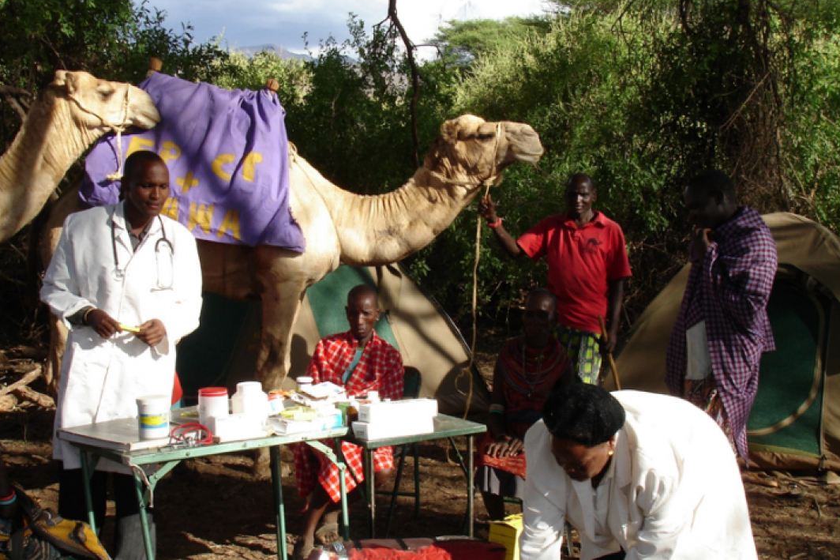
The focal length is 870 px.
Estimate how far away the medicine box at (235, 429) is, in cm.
323.8
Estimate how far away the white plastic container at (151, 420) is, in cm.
310.0
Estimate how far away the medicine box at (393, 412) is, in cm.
352.9
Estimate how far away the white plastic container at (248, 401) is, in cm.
333.4
